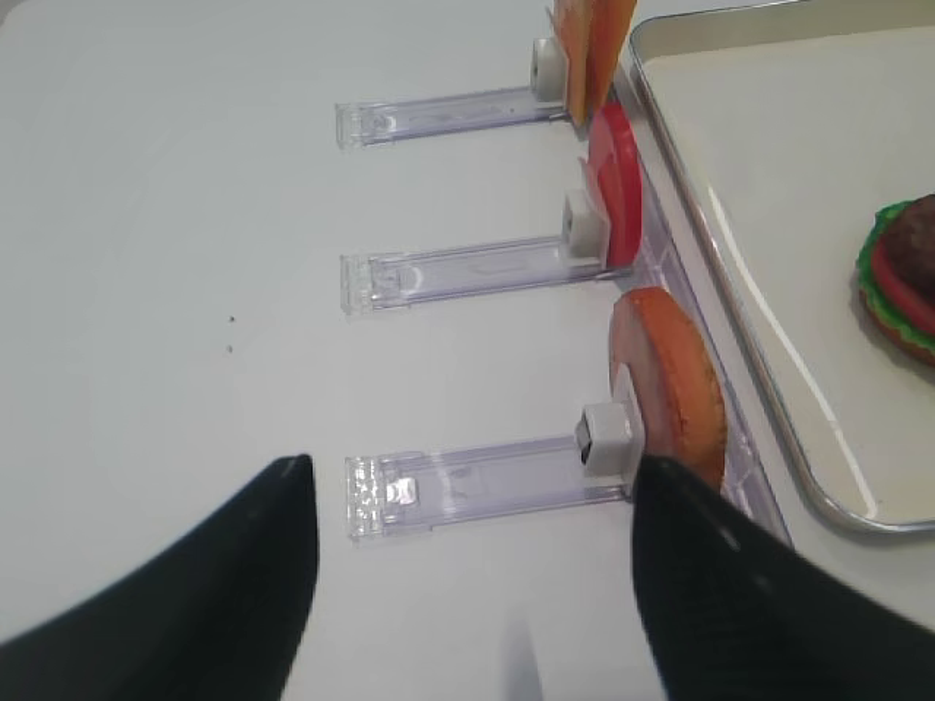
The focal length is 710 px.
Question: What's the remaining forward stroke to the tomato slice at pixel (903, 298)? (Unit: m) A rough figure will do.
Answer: 0.21 metres

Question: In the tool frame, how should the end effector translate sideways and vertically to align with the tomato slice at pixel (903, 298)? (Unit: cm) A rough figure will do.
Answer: right by 20 centimetres, down by 4 centimetres

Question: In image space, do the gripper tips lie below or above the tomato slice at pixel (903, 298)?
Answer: below

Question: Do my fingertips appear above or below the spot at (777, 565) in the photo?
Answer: above

